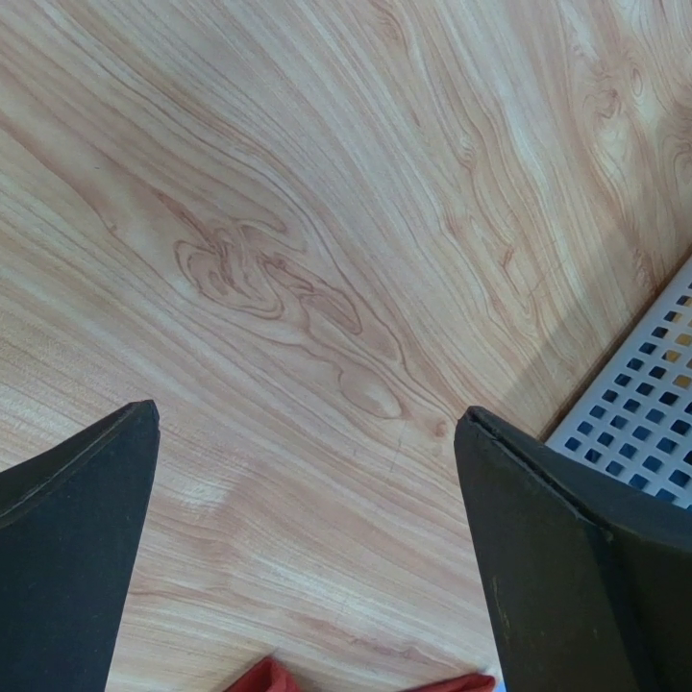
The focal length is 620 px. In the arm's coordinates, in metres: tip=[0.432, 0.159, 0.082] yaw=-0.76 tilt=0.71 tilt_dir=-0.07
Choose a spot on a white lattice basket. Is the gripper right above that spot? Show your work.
White lattice basket: at (680, 424)
Going straight down, the gripper lands at: (197, 325)
Error right in the image ~ 0.204 m
Error up in the image ~ -0.079 m
Image right, in the arm's axes = (cos(yaw), sin(yaw)) = (cos(-0.76), sin(-0.76)) = (0.725, -0.689)
Image up, in the arm's axes = (-sin(yaw), cos(yaw)) = (0.689, 0.725)
Move = error right * image right + error up * image up = 0.204 * (0.725, -0.689) + (-0.079) * (0.689, 0.725) = (0.093, -0.198) m
Goal = tip + move = (0.432, 0.159) + (0.093, -0.198) = (0.525, -0.039) m
Distance to move = sqrt(0.093**2 + (-0.198)**2) = 0.219 m
Lined up (within 0.02 m)? 0.219 >= 0.02, so no
